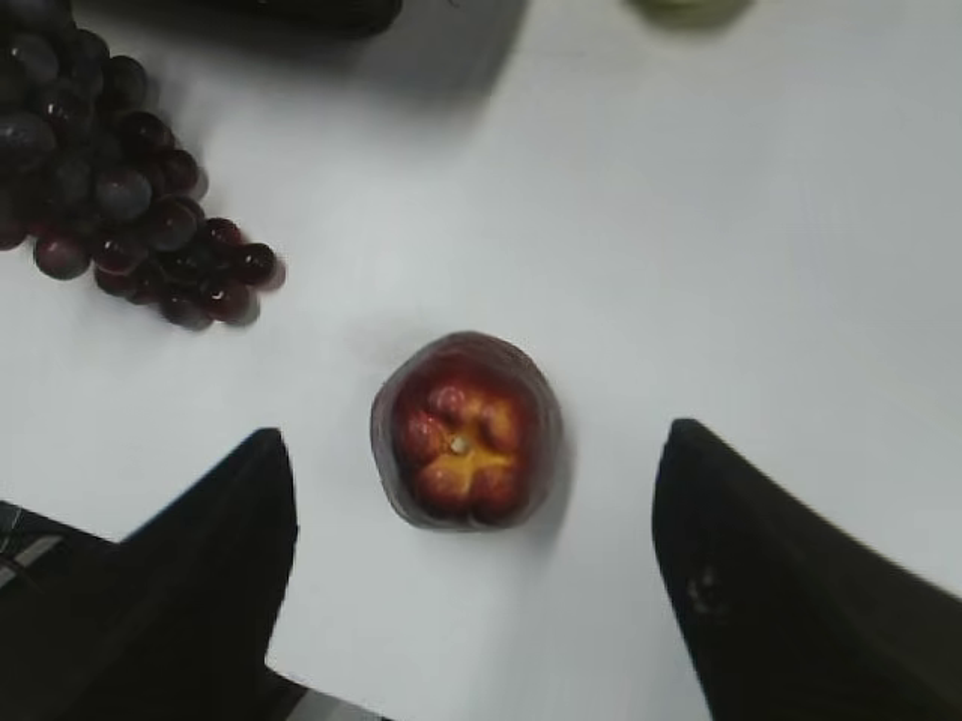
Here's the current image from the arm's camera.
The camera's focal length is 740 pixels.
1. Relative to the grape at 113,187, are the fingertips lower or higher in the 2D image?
In the 2D image, the fingertips appear lower than the grape at 113,187.
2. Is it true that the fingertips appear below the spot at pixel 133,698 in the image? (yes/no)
No.
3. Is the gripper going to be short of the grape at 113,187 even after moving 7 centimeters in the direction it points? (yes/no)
yes
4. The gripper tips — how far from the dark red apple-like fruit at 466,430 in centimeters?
Close to 10.0 centimeters.
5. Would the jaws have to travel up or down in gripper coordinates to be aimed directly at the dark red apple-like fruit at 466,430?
It's down in the gripper's frame.
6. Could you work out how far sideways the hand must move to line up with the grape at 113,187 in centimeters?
Estimate: 11.7 centimeters to the left.
